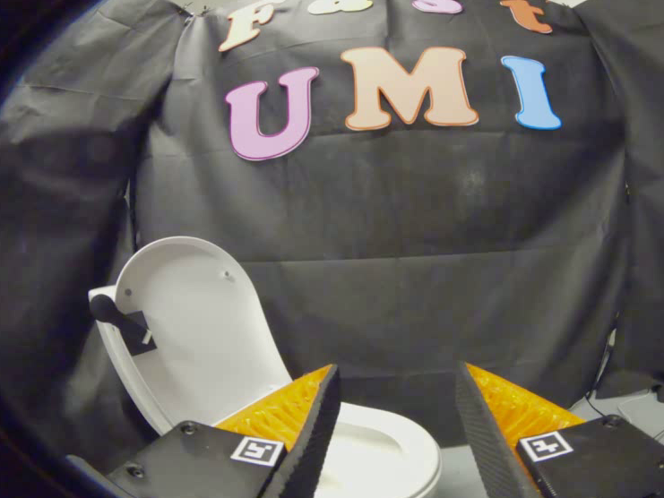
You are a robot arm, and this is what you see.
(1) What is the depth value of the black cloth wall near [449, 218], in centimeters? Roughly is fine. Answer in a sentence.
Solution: The black cloth wall near [449, 218] appears at a camera distance of 67 cm.
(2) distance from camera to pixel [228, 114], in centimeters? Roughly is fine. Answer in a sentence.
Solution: The range from the camera to pixel [228, 114] is 77 cm.
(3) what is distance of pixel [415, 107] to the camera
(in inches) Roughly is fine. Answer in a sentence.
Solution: The z-distance from the camera to pixel [415, 107] is 25 in.
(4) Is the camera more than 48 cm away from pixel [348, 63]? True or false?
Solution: true
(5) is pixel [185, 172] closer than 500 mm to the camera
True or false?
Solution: false
